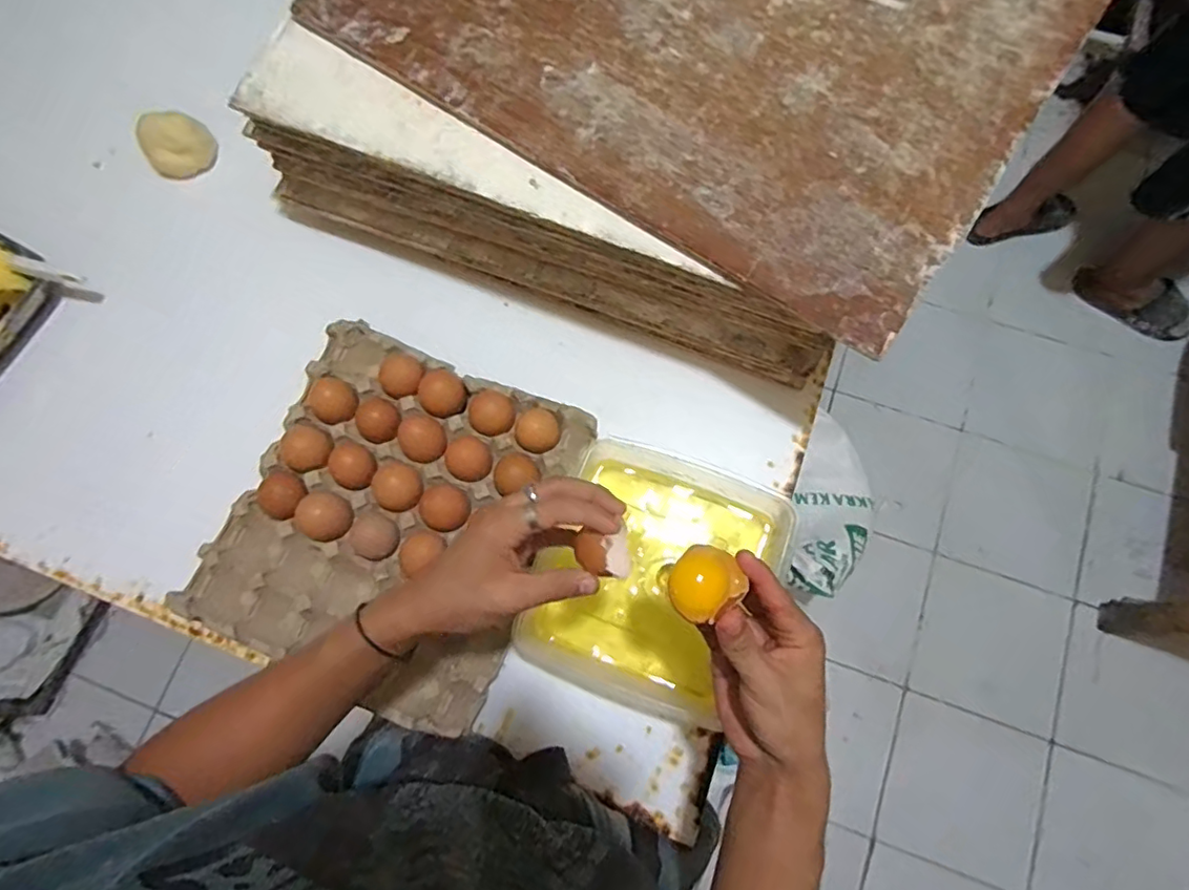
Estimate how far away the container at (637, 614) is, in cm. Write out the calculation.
Opposite edges: (696, 464), (606, 698)
True size: about 22.4 cm
Size in pixels = sqrt((696 - 606)^2 + (698 - 464)^2) = 251 px
Focal length: about 600 px
Distance from the camera = focal length * true size / size in pixels = 600 * 22.4 / 251 = 53.5 cm
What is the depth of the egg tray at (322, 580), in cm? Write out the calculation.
Opposite edges: (524, 391), (367, 710)
True size: about 33.7 cm
Size in pixels = sqrt((524 - 367)^2 + (710 - 391)^2) = 356 px
Distance from the camera = focal length * true size / size in pixels = 600 * 33.7 / 356 = 56.8 cm
